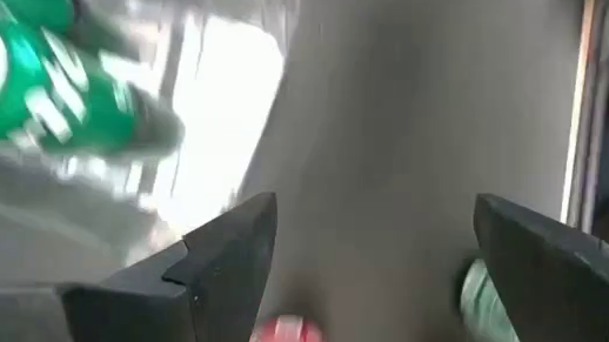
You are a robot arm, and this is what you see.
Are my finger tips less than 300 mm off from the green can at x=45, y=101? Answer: Yep
